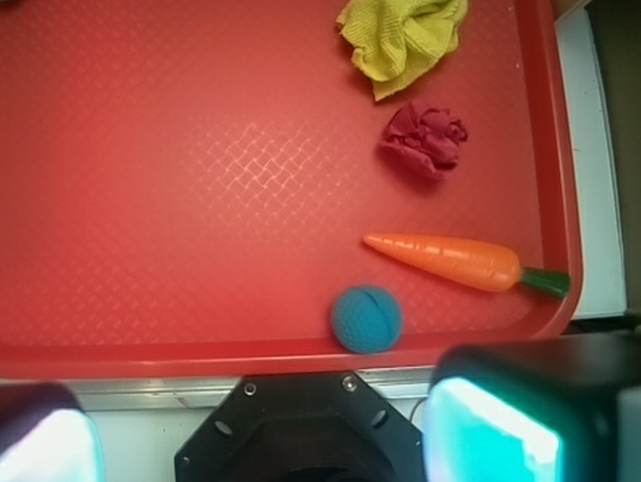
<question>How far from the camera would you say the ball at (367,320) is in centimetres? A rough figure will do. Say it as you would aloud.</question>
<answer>Twenty-five centimetres.</answer>
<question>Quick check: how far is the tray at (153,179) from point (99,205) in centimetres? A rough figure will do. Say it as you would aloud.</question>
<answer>Four centimetres.</answer>
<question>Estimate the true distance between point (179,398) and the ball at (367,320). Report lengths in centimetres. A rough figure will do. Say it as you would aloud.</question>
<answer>Twelve centimetres.</answer>
